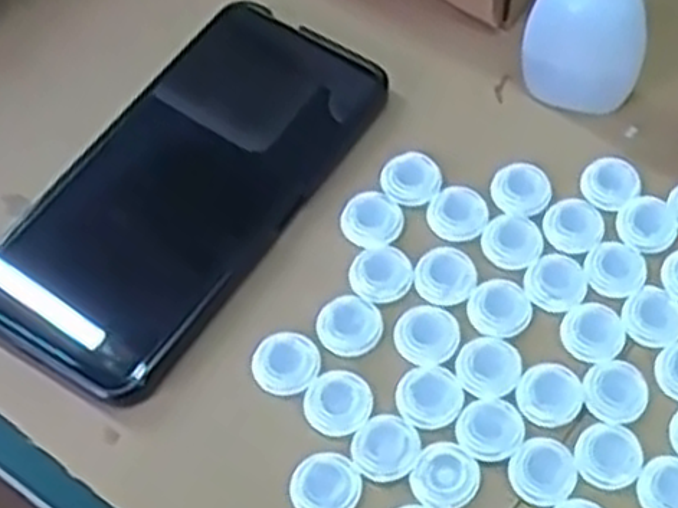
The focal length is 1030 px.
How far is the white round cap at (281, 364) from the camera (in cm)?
35.4
